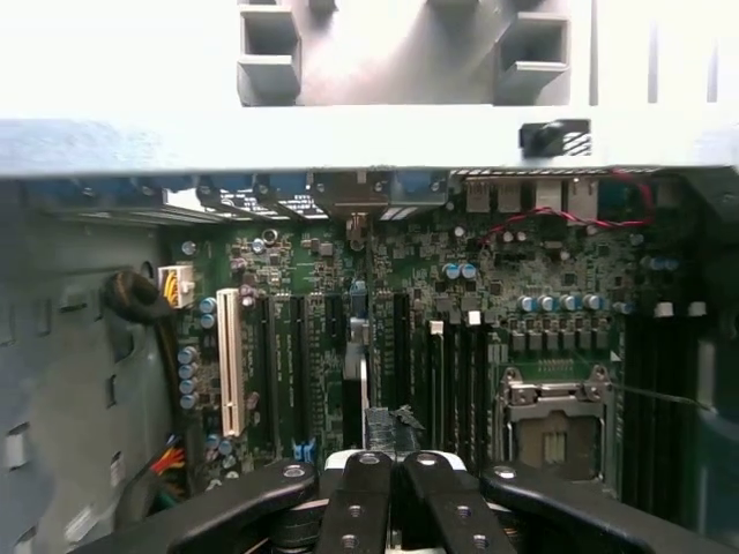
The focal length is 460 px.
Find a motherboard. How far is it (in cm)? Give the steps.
Location: (468, 317)
Edge pixels: (179, 333), (622, 333)
Size in pixels = 622 − 179 = 443 px
True size ≈ 27.1 cm
Distance from the camera = focal length × true size ÷ size in pixels = 460 × 27.1 ÷ 443 = 28.1 cm
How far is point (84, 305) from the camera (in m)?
0.20
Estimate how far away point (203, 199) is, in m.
0.16
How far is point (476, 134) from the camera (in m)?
0.12
